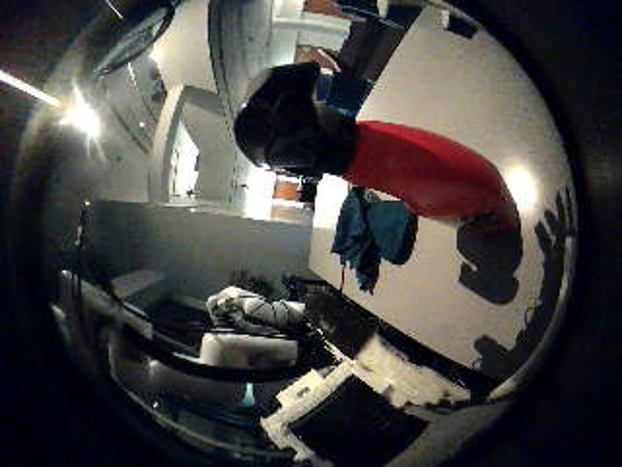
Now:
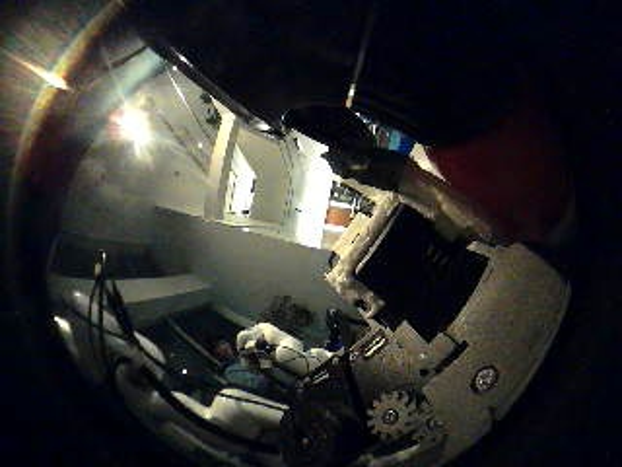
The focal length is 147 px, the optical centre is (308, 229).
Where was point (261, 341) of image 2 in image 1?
[229, 301]
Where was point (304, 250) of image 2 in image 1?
[255, 223]
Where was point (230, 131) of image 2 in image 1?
[175, 106]
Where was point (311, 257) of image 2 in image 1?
[264, 230]
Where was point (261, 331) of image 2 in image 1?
[227, 295]
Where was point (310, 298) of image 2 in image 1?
[265, 272]
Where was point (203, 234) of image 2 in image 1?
[151, 221]
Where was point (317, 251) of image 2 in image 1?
[269, 224]
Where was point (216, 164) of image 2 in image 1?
[159, 143]
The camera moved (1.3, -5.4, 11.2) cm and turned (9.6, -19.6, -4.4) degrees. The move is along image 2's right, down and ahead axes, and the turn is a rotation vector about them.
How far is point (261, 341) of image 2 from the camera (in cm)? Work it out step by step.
Same point in image 1: (229, 301)
Lens distortion: too large to triangulate
Depth by eye ≈ 51.4 cm
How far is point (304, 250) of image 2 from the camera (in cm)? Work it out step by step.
Same point in image 1: (255, 223)
Lens distortion: small
Without the rotation = (255, 223) rotated by (-9.6, 19.6, 4.4) degrees = (307, 246)
Parallax in y = 246 - 250 = -4 px, too small to triangulate
Depth by eye ≈ 235.1 cm
